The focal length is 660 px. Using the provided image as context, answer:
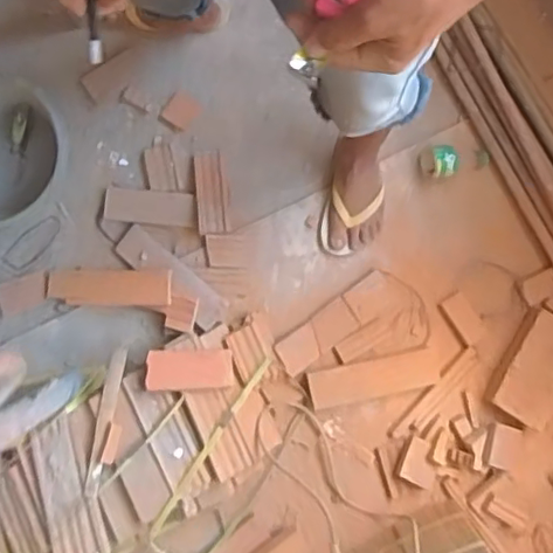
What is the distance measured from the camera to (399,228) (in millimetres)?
1272

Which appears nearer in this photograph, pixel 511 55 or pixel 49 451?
pixel 49 451

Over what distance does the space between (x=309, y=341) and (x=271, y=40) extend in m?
0.583

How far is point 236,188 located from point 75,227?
0.312m

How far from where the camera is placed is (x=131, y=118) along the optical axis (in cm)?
123.9

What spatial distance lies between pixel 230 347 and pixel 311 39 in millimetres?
850

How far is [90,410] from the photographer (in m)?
1.175

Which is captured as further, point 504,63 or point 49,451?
point 504,63

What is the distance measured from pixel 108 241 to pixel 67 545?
0.486 meters

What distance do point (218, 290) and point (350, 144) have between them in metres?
0.360

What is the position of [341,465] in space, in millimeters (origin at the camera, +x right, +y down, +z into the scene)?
(113, 316, 1282)

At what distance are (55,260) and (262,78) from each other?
52.2 centimetres

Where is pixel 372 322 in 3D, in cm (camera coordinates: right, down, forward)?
(17.5, 7.1, 126.9)

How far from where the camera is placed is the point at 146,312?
1.226 metres

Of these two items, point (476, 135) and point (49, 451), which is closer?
point (49, 451)

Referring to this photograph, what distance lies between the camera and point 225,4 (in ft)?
4.044

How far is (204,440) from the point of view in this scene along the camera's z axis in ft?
3.887

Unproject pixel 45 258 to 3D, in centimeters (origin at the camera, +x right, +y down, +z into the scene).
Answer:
(-43.5, -4.1, 124.1)

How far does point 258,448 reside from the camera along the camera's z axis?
4.023 feet

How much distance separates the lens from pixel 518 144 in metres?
1.262

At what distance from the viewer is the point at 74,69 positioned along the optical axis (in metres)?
1.214
